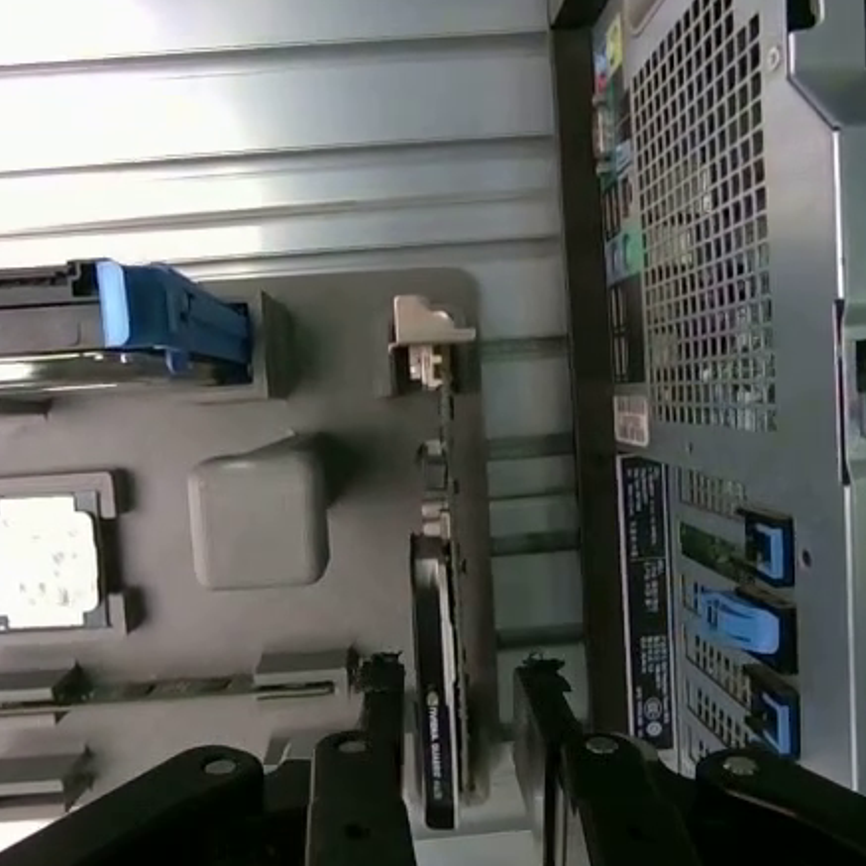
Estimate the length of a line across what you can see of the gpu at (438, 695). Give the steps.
Physical size ≈ 9.3 cm
Opposite edges: (431, 537), (444, 830)
Apparent size = √((444 - 431)² + (830 - 537)²) = 293 px
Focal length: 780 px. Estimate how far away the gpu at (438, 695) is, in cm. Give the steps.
Distance from the camera = focal length × physical size / apparent size = 780 × 9.3 / 293 = 24.8 cm
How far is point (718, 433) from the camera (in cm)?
20.7
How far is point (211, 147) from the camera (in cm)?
30.1
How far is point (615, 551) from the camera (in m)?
0.307
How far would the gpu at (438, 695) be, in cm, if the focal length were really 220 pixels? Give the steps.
Distance from the camera = focal length × physical size / apparent size = 220 × 9.3 / 293 = 7.0 cm
